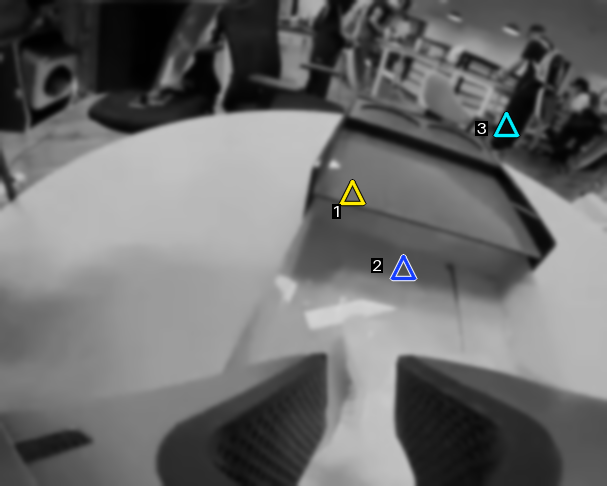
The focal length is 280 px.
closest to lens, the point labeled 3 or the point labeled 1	the point labeled 1
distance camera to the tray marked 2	231 mm
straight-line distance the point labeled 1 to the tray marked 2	82 mm
